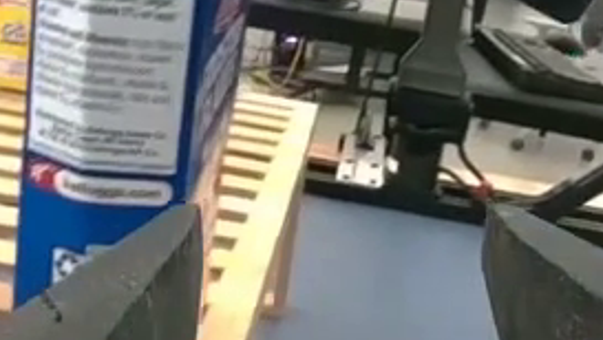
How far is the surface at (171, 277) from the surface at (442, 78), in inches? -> ~27.0 in
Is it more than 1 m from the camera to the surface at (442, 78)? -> no
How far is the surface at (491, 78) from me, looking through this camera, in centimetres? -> It's about 121.0 cm away.
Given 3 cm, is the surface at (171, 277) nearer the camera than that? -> no
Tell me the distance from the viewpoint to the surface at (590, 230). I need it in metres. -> I'd estimate 0.772 m.
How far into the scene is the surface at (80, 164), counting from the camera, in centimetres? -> It's roughly 16.0 cm from the lens.
